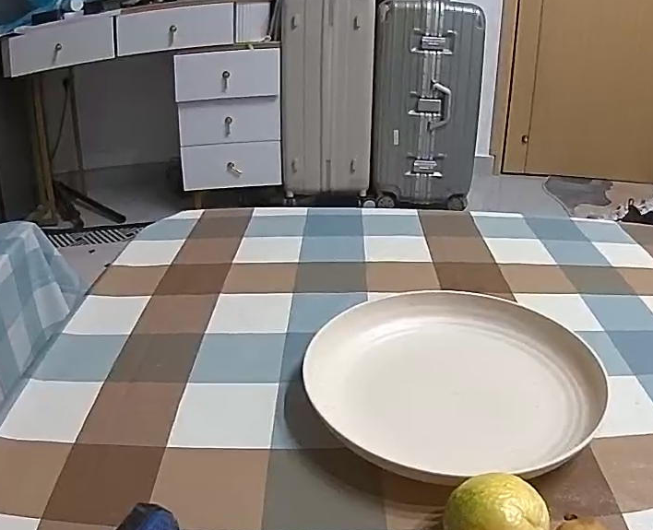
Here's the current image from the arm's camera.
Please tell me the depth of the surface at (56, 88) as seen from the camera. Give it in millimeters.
2155 mm.
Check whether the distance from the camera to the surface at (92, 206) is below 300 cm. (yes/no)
Yes.
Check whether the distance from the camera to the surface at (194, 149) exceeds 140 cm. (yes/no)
Yes.
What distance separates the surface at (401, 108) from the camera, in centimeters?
186 cm.
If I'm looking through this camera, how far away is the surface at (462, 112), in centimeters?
187 cm.
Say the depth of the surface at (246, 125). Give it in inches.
75 in.
